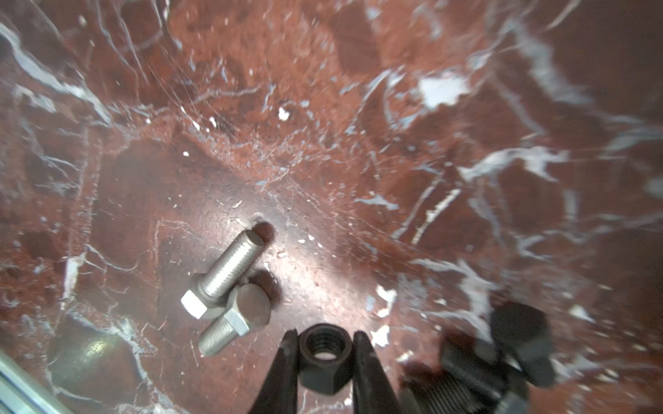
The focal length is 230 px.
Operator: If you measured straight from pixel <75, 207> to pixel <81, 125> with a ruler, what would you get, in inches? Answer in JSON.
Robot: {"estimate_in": 2.1}
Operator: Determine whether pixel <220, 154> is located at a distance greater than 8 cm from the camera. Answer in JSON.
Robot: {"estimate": true}
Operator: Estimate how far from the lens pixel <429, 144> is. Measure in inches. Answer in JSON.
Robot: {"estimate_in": 4.4}
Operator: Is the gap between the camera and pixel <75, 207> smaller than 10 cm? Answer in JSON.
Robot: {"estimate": false}
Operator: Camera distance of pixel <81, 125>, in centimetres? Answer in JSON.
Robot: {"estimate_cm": 15.1}
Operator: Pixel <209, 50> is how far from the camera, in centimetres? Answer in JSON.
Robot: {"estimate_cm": 12.7}
